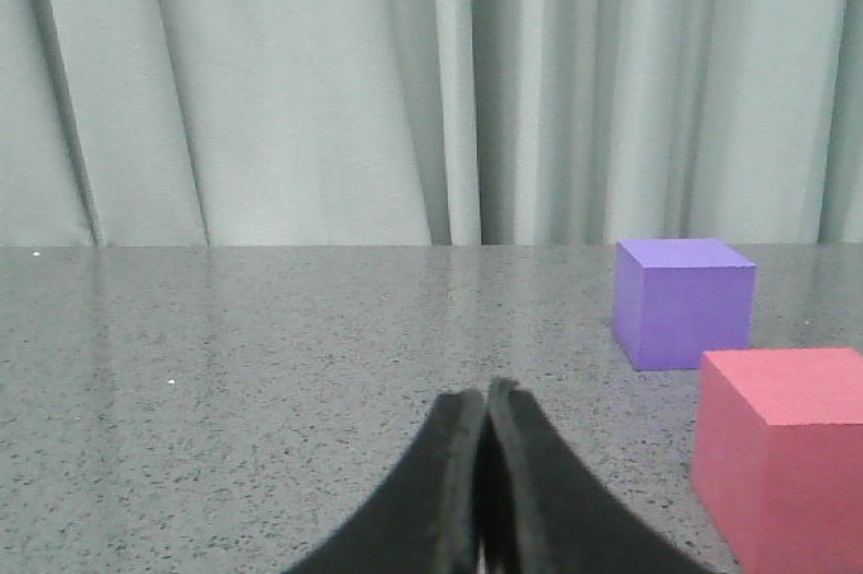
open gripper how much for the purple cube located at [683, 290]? approx. 8.0 centimeters
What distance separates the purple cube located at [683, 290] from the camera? approx. 39.4 centimeters
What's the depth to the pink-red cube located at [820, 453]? approx. 23.4 centimeters
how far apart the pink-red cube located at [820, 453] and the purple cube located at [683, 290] approx. 16.6 centimeters
